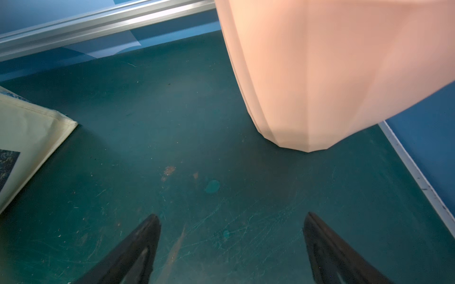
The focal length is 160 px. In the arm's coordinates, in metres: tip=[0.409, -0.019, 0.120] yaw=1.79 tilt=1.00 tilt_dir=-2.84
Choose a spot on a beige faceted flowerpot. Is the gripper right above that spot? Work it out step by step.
Beige faceted flowerpot: at (320, 73)
Where the gripper would land: (238, 233)
Error right in the image: about 0.058 m
Error up in the image: about 0.072 m
Image right, in the arm's axes = (cos(yaw), sin(yaw)) = (cos(1.79), sin(1.79)) = (-0.217, 0.976)
Image up, in the arm's axes = (-sin(yaw), cos(yaw)) = (-0.976, -0.217)
Move = error right * image right + error up * image up = 0.058 * (-0.217, 0.976) + 0.072 * (-0.976, -0.217) = (-0.083, 0.041) m
Goal = tip + move = (0.409, -0.019) + (-0.083, 0.041) = (0.326, 0.022) m
Length of the move = sqrt((-0.083)^2 + 0.041^2) = 0.093 m
Lined up (within 0.02 m)? 0.093 >= 0.02, so no
